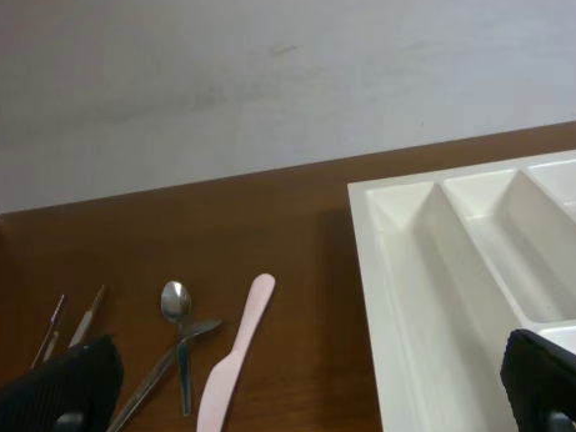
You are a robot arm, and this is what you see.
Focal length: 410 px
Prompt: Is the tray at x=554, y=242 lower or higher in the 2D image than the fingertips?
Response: Higher

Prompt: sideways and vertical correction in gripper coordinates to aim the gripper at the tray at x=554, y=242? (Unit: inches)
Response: Right by 8.0 inches, down by 4.0 inches

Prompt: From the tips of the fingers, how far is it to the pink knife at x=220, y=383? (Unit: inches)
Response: 9.3 inches

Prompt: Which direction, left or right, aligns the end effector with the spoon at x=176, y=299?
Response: Left

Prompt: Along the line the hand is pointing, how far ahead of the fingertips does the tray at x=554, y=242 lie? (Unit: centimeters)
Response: 22.5 centimeters

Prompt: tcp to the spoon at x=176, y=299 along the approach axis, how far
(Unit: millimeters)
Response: 225 millimeters

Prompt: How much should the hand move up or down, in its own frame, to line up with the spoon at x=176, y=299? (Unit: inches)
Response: Down by 6.4 inches

